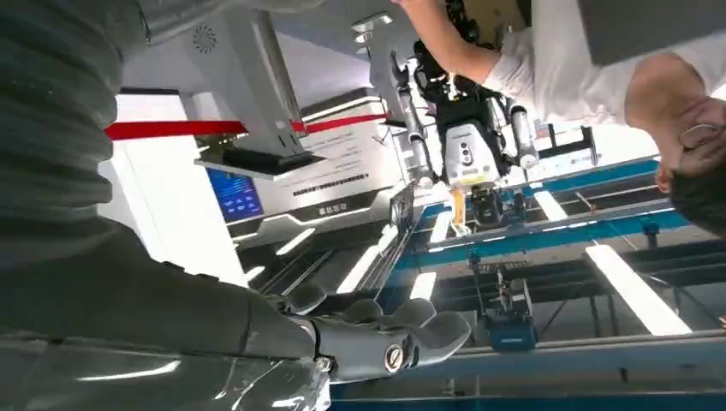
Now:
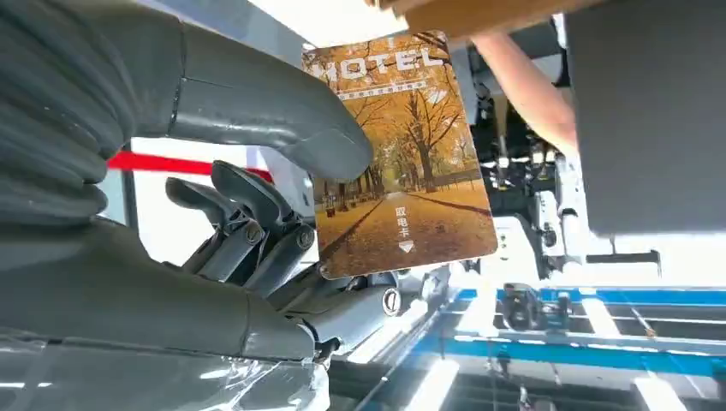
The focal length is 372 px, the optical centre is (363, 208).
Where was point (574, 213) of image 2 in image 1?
[523, 109]
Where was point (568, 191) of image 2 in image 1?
[514, 90]
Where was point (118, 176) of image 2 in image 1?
hidden
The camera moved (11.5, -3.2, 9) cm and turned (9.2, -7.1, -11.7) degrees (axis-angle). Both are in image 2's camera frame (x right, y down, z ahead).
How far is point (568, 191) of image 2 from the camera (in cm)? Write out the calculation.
Same point in image 1: (514, 90)
Lens distortion: small
Without the rotation = (514, 90) rotated by (-9.2, 7.1, 11.7) degrees = (581, 186)
Parallax in x = 581 - 568 = 13 px
Pixels from centre = 581 - 363 = 218 px
Depth = (focal length × move right - pixels from centre × move ahead) / parallax = (372 × 11.5 - 218 × 9) / 13 = (4278 - 1962) / 13 = 2316 / 13 = 178.2 cm
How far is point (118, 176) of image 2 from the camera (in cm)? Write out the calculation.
Same point in image 1: hidden, so can't triangulate
Depth by eye ≈ 326.2 cm
